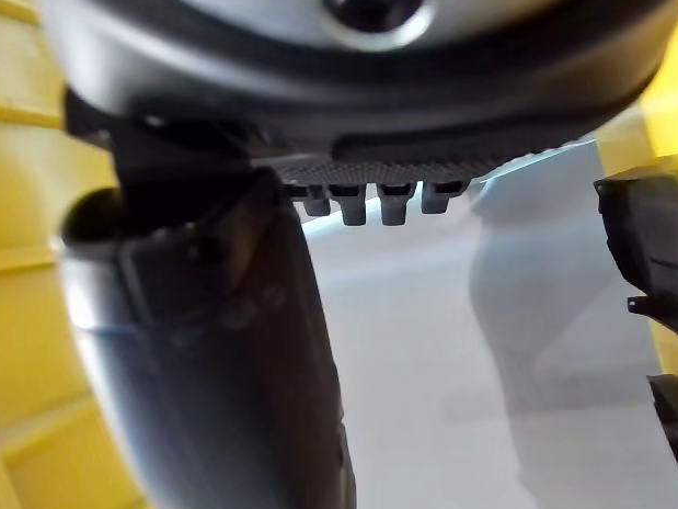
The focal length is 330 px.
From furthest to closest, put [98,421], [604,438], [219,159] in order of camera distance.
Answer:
[604,438] → [98,421] → [219,159]

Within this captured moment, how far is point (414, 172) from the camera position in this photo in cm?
7.8

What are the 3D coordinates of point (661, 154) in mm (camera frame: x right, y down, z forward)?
(73, -23, 73)

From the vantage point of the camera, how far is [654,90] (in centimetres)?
7.7

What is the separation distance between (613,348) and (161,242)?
0.568 ft

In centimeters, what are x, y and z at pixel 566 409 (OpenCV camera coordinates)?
(11.5, 7.9, 16.4)

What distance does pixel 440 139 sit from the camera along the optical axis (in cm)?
6.3

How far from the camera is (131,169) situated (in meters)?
0.047

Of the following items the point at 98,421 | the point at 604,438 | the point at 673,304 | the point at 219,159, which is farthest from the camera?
the point at 604,438

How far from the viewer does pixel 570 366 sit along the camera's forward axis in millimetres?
154

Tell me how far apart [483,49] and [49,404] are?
146 mm

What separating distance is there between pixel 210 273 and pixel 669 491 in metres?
0.239

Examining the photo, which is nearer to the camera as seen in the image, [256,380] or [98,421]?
[256,380]

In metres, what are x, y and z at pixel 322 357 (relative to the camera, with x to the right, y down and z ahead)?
(-0.003, 0.020, 0.063)

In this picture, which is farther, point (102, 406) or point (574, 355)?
point (574, 355)

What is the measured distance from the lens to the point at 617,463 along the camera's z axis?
0.162 metres

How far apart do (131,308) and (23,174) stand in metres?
0.115

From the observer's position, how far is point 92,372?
48mm

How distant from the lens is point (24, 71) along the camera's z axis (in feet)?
0.400

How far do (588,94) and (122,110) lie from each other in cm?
6.8

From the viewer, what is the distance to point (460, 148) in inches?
2.45

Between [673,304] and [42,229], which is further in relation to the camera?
[42,229]

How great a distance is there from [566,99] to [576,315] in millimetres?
134
